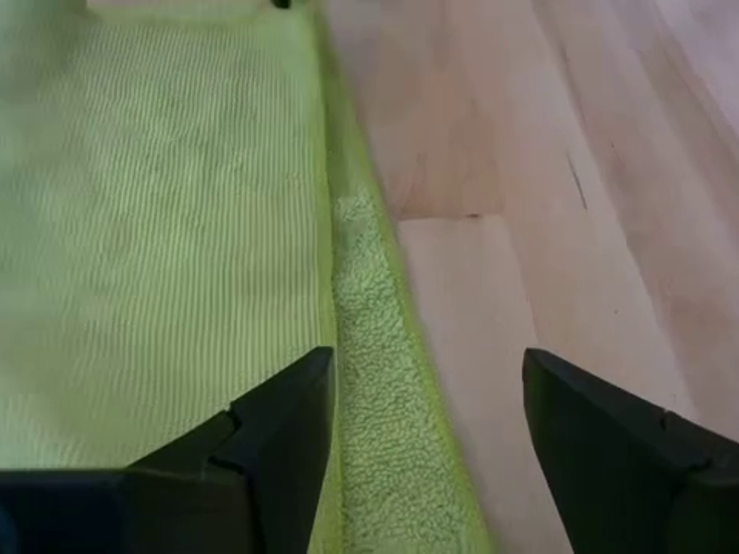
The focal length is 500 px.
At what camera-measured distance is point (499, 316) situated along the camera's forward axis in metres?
0.177

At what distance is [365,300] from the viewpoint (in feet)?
0.578

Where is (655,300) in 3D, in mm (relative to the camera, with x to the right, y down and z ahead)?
(108, 9, 184)

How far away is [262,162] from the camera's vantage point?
19.8 centimetres

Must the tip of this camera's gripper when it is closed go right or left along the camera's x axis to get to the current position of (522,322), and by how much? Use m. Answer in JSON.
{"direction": "right", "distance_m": 0.041}

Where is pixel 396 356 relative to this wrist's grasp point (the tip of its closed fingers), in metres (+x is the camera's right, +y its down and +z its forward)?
(-0.004, 0.006, 0.058)

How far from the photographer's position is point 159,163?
19.5cm

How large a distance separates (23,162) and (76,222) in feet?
0.120

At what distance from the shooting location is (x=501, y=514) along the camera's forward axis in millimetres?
147

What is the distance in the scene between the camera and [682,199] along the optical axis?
207 mm

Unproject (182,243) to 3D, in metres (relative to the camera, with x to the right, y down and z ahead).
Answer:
(-0.067, -0.012, 0.181)

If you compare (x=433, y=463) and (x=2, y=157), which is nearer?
(x=433, y=463)

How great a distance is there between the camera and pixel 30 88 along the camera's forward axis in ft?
0.688

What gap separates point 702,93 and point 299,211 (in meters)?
0.208

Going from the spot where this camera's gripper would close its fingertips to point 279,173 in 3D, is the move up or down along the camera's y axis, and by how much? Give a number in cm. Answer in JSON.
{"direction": "up", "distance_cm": 6.1}

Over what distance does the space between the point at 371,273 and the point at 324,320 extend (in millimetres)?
26

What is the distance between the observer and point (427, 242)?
18.9 centimetres

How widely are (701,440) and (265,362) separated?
127 millimetres

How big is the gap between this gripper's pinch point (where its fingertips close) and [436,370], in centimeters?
5.9

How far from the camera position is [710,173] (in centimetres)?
21.6

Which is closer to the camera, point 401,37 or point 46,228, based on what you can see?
point 46,228

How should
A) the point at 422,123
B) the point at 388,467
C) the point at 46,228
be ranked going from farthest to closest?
the point at 422,123
the point at 46,228
the point at 388,467

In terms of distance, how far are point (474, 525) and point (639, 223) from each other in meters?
0.136

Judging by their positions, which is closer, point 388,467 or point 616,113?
point 388,467

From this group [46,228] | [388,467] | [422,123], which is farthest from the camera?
[422,123]

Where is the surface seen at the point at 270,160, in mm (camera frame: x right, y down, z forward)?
(-39, -46, 199)

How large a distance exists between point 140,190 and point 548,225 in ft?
0.519
